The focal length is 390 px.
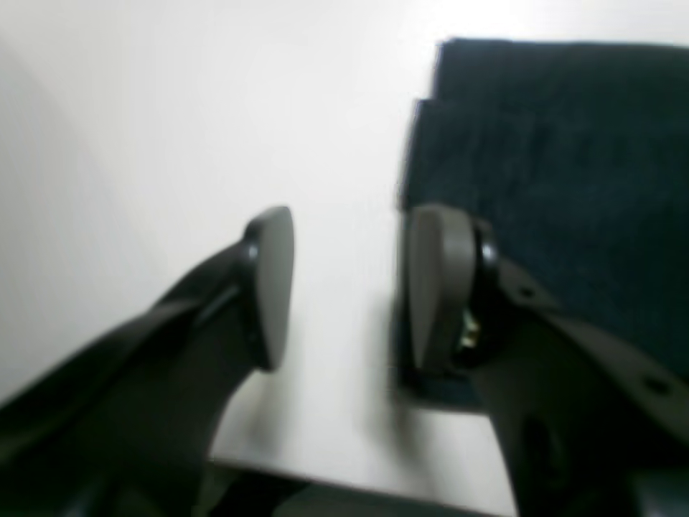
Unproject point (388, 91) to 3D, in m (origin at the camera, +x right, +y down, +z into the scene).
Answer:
(0.017, -0.065, 0.152)

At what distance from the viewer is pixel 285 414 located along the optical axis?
163mm

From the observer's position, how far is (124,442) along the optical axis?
0.188ft

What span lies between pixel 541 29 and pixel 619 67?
3.0 cm

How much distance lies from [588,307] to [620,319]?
0.43 inches

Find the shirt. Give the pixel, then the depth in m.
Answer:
(611, 216), 0.134 m

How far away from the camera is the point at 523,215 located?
0.463 ft

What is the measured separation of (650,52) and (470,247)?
11.3cm

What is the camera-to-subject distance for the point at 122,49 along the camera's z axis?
181mm

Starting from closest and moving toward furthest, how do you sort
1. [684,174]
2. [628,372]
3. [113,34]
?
[628,372] → [684,174] → [113,34]

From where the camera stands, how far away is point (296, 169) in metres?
0.161

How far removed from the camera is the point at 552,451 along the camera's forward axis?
0.068m

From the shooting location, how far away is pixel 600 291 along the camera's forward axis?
0.135 m

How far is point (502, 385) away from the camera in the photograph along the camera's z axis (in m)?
0.083

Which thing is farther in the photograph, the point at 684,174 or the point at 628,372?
the point at 684,174

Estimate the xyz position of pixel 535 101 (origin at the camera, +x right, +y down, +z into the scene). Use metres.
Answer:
(0.069, -0.057, 0.138)

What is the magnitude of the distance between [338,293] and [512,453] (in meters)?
0.090

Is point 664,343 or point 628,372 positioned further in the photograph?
point 664,343
